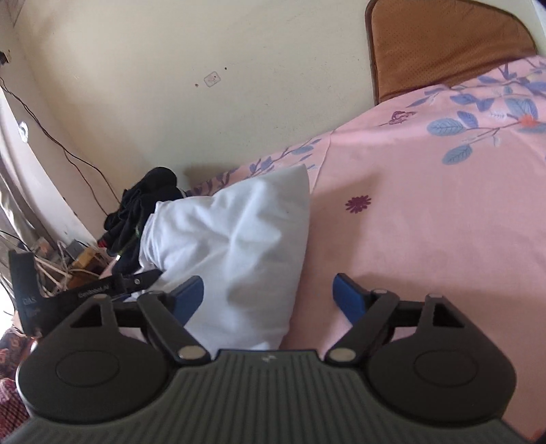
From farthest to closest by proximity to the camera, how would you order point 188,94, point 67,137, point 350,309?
point 67,137 > point 188,94 > point 350,309

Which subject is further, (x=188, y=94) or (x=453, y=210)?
(x=188, y=94)

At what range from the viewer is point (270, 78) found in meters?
0.44

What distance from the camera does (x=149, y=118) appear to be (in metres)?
0.57

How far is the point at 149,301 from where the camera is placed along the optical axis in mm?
82

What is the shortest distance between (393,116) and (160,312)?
390mm

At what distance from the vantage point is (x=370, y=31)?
327 millimetres

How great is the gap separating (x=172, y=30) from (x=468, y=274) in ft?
2.02

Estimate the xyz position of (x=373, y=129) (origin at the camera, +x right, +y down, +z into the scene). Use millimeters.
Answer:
(157, -129, 336)

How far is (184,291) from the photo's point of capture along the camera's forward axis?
0.11 m

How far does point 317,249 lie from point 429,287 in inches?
4.10

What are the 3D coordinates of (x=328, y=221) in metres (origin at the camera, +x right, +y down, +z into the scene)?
(0.058, 0.004, 0.235)

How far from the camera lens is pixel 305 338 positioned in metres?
0.15

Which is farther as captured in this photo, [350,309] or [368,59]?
[368,59]

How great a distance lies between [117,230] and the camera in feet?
1.54

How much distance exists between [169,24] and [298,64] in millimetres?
301

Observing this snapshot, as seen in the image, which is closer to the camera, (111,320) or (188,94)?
(111,320)

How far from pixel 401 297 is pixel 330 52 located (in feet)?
1.40

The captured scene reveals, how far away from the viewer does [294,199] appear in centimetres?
22.0

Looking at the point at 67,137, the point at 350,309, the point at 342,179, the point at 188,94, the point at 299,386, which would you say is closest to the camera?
the point at 299,386

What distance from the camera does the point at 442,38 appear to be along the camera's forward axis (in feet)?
0.90

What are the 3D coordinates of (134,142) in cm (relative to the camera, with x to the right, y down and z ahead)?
(-36.8, -21.1, 62.5)

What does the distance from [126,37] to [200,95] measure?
26.9 centimetres
